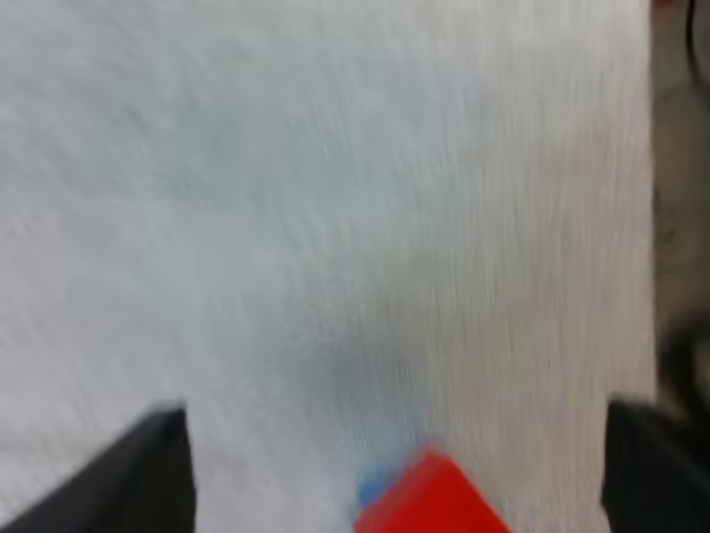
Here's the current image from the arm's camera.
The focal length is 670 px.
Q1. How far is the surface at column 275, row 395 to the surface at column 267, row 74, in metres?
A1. 0.14 metres

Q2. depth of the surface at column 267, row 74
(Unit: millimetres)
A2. 293 millimetres

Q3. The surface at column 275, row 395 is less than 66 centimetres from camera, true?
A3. yes

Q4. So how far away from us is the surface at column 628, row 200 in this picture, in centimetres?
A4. 31 centimetres

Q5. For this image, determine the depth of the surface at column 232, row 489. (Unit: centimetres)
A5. 28 centimetres

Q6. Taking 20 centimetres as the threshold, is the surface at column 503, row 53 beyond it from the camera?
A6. yes

